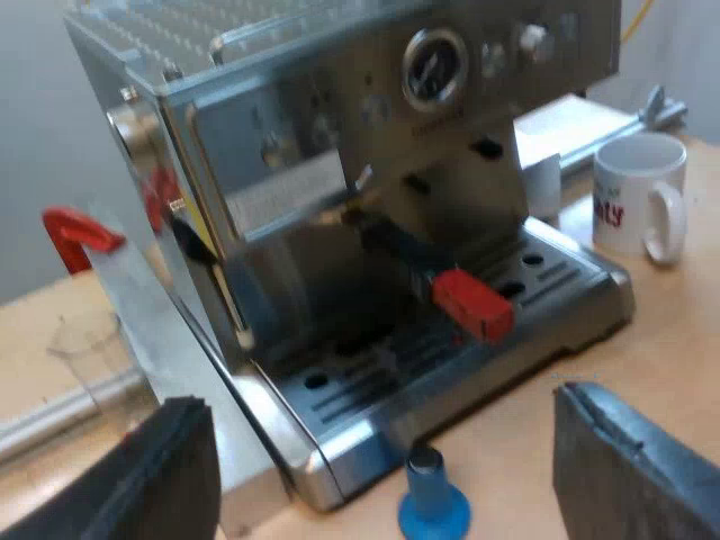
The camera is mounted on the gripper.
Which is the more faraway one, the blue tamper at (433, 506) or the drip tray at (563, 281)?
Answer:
Looks like the drip tray.
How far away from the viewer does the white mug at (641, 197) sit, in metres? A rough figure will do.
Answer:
Somewhere near 0.63 metres.
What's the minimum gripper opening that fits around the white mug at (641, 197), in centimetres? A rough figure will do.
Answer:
I'd put it at 9 centimetres.
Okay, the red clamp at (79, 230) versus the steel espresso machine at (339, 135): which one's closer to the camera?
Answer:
The steel espresso machine sits closer.
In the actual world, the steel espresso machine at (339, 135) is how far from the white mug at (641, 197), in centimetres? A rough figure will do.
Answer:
roughly 36 centimetres
